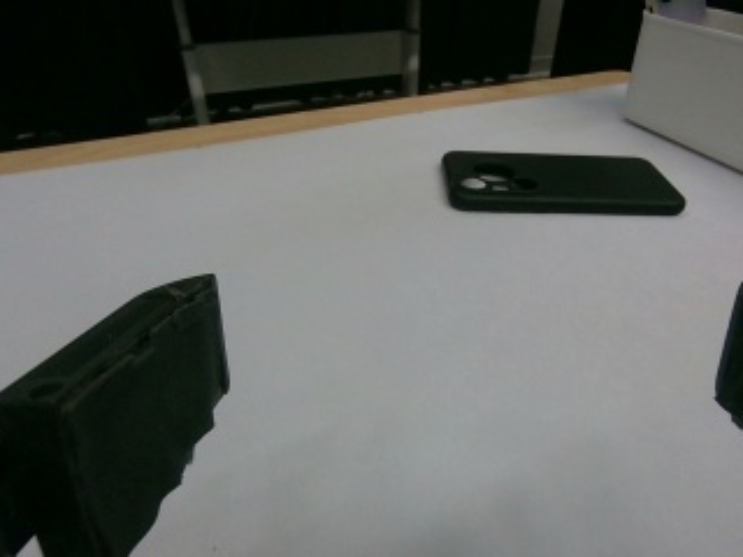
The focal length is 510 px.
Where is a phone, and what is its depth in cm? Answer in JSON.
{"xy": [505, 182], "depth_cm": 35.0}
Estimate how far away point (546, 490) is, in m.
0.177
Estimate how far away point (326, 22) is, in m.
1.676
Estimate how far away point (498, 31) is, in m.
2.462
